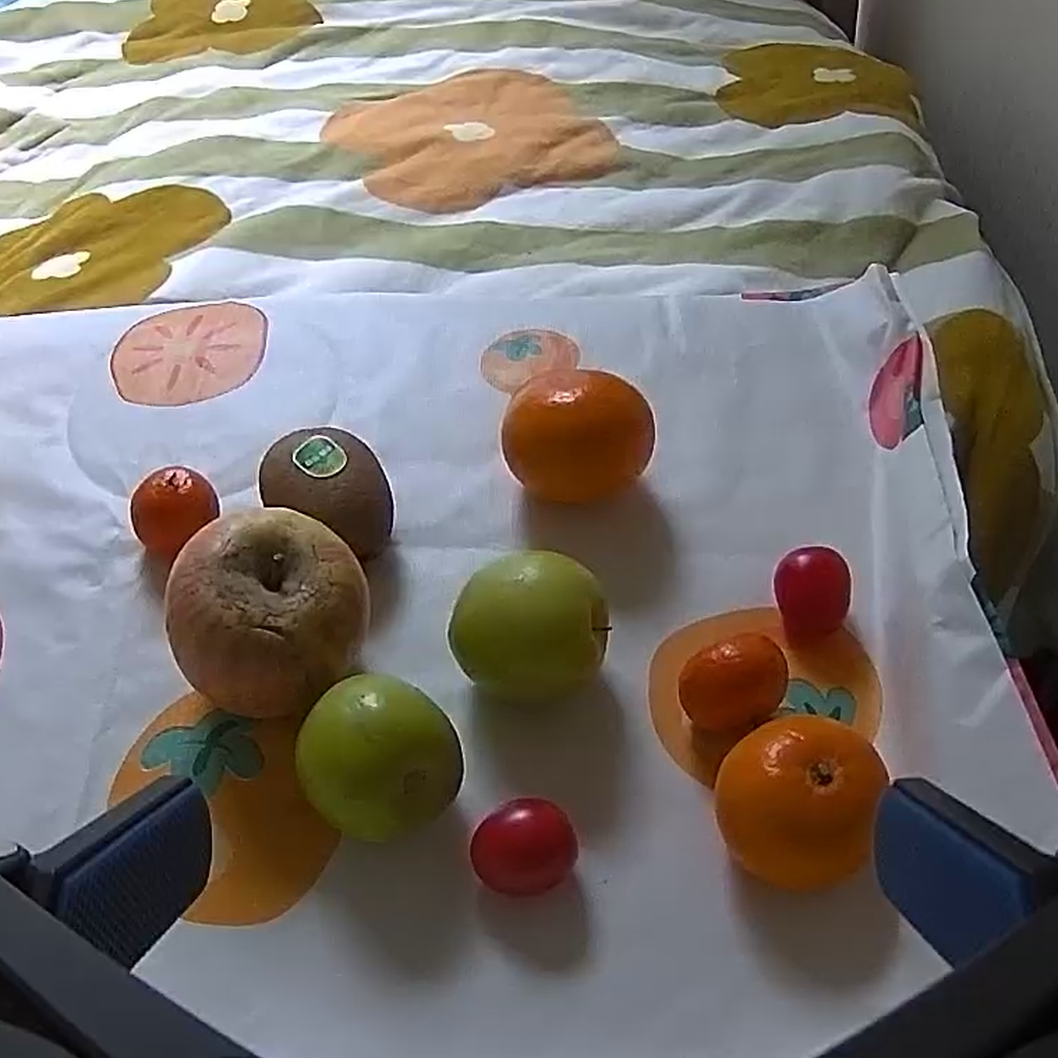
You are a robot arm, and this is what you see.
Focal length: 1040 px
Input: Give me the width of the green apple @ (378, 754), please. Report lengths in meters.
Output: About 0.051 m.
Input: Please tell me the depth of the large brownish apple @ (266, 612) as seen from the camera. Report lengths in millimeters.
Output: About 330 mm.
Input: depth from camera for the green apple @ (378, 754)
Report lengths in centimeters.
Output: About 31.2 cm.
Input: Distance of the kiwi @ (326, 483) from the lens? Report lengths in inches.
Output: About 15.6 in.
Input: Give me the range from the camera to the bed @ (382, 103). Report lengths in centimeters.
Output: About 101.5 cm.
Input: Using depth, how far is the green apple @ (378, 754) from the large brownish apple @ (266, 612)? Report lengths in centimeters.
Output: About 6.0 cm.
